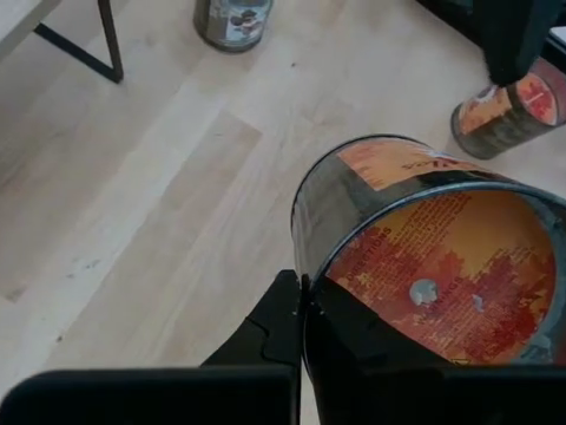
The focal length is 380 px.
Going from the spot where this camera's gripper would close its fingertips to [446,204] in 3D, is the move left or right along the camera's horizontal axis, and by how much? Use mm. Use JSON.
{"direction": "right", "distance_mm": 44}

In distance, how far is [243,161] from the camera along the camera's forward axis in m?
0.378

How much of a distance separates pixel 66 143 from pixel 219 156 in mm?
139

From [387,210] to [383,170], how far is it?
0.022 m

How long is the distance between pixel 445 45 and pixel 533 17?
0.446 m

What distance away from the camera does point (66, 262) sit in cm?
30.8

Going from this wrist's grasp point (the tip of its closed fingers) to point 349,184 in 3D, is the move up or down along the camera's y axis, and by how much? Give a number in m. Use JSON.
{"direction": "up", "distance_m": 0.028}

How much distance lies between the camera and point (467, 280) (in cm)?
12.2

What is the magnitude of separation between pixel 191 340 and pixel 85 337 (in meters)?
0.086

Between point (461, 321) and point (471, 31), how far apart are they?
19.79 inches

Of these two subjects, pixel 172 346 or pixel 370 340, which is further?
pixel 172 346

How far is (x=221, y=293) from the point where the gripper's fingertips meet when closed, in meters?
0.244

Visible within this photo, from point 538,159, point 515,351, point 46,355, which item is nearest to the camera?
point 515,351

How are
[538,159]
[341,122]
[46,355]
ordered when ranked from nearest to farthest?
[46,355] < [341,122] < [538,159]

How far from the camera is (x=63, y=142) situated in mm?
329

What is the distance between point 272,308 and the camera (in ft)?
0.258

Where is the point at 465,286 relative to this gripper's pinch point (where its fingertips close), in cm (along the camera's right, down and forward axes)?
(5.4, 0.3, 1.2)

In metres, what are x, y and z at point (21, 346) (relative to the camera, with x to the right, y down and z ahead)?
(-0.205, 0.105, 0.284)

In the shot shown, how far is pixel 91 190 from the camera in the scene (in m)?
0.327

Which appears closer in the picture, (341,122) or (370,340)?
(370,340)

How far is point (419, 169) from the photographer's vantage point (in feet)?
0.324

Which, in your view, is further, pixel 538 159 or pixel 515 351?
pixel 538 159

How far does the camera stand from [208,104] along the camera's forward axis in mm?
381

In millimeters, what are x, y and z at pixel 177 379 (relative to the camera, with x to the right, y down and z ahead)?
(-10, 15, 34)

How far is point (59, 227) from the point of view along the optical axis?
1.025ft

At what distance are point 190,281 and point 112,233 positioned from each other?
80 millimetres

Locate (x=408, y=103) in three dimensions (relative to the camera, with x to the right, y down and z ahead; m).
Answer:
(0.146, -0.128, 0.458)
